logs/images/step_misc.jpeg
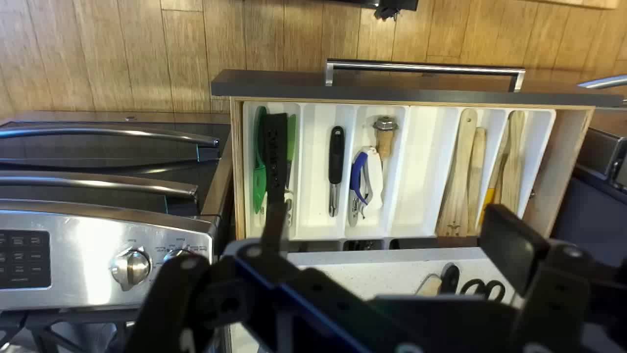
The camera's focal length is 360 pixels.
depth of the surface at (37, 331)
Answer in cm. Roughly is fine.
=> 56 centimetres.
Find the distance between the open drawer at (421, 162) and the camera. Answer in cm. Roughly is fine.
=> 74 centimetres.
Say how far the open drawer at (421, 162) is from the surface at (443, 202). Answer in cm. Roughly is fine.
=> 11 centimetres.
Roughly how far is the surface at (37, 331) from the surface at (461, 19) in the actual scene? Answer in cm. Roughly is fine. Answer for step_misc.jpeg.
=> 103 centimetres.
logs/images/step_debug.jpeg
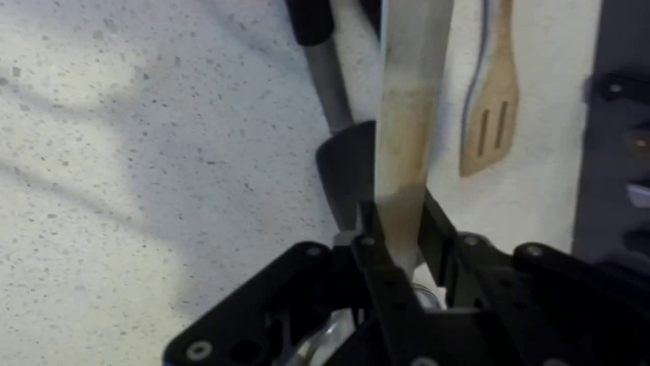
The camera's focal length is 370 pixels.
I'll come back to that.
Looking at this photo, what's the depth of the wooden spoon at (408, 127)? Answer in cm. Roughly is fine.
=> 14 centimetres.
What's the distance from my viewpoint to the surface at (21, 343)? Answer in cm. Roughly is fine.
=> 25 centimetres.
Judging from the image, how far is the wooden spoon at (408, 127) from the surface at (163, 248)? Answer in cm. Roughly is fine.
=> 20 centimetres.
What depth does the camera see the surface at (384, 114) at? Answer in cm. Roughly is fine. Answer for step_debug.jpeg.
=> 14 centimetres.
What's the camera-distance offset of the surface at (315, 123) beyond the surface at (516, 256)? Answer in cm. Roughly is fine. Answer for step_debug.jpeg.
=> 15 centimetres.
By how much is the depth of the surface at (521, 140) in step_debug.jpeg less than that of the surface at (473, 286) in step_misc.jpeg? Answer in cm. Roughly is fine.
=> 29 centimetres.
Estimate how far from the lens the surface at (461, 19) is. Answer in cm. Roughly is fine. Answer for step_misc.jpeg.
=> 85 centimetres.
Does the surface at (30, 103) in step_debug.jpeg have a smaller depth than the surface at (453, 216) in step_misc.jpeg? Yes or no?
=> Yes.
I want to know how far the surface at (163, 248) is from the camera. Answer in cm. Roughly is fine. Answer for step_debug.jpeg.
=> 26 centimetres.
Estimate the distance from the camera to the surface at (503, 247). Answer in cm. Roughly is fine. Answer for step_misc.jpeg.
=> 14 centimetres.
